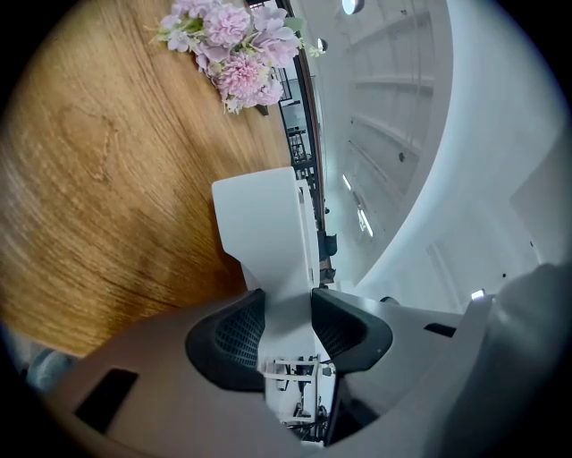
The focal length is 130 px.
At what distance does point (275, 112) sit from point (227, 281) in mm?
692

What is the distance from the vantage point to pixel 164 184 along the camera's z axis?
0.063m

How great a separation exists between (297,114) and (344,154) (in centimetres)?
247.2

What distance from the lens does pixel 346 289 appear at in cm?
452.2

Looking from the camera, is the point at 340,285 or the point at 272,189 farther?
the point at 340,285

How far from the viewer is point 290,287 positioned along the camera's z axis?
3.75 inches

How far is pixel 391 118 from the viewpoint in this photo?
2.295 meters

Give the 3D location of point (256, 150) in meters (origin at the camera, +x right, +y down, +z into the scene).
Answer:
(-0.055, -0.142, 0.230)

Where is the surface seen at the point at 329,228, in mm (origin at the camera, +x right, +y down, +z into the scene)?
(1687, 72, 5176)

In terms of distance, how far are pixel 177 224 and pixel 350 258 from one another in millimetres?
5564

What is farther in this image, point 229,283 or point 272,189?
point 229,283

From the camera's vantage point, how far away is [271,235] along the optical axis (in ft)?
0.307

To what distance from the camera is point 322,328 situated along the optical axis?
0.079 m

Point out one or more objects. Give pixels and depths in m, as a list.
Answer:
- drawer (264, 233): 0.094 m

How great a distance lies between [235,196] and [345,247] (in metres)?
5.491

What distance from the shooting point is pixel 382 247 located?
7.669ft

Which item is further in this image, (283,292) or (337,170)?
(337,170)

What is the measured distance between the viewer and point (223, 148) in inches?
5.02
